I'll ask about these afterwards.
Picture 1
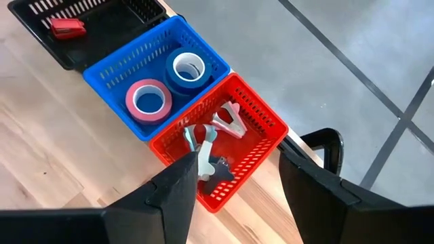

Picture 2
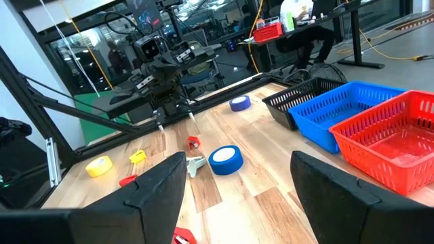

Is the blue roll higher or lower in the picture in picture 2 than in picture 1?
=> lower
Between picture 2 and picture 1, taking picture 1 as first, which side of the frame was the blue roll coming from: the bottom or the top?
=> the top
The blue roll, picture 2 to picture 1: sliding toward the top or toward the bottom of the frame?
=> toward the top
